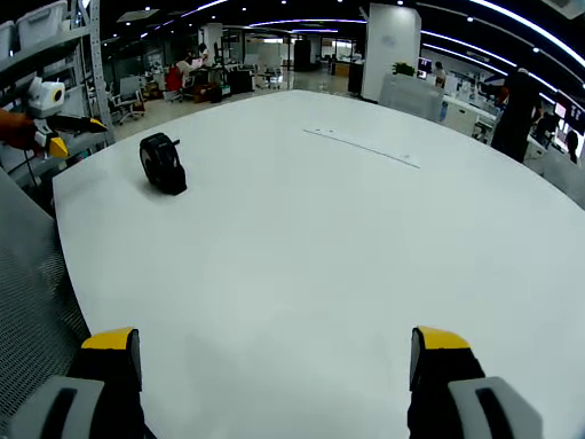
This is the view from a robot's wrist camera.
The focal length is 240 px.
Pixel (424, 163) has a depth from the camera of 19 inches.
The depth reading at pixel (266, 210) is 13 inches.
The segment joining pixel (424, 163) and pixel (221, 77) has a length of 196 inches.
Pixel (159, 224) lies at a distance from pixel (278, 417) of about 11 inches.
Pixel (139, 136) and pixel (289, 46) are 240 inches apart.
